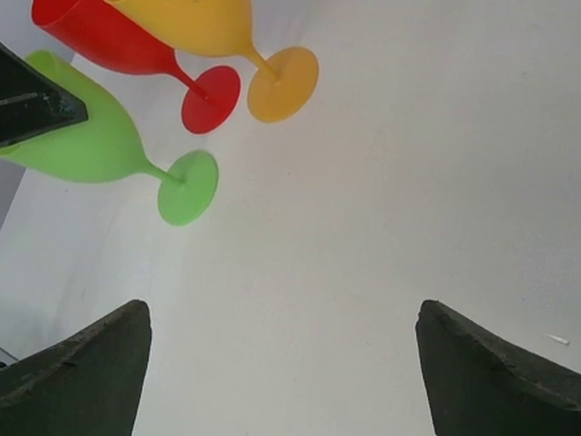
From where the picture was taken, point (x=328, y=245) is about 38.4 cm away.
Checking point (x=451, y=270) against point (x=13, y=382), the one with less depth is point (x=13, y=382).
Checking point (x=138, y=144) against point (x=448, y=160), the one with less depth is point (x=448, y=160).
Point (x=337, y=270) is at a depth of 37.2 cm.
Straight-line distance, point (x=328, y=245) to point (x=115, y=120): 18.2 cm.
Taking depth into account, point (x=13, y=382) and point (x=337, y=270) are 29.8 cm apart.
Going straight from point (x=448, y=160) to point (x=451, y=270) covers 7.8 cm.
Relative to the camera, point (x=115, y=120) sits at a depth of 38.1 cm.
